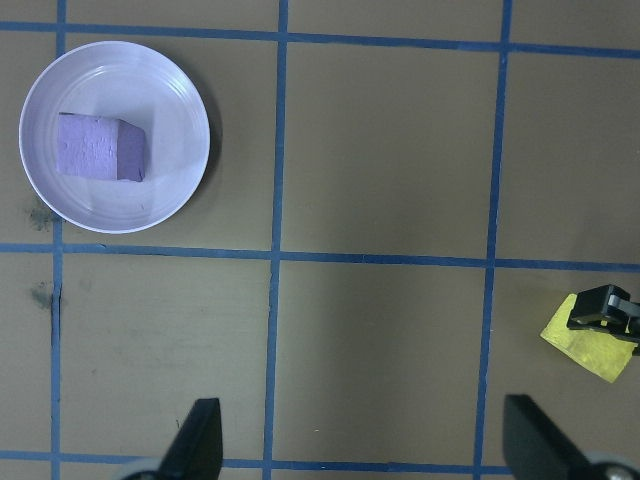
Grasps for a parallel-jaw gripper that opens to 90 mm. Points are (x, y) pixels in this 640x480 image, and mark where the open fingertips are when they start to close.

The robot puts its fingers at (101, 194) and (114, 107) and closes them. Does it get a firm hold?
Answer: Yes

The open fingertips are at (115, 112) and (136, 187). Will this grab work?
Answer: Yes

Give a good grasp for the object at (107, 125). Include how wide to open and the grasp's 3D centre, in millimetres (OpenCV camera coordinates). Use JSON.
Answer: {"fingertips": [[106, 195], [108, 107]], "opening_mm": 90, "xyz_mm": [-224, -88, 473]}

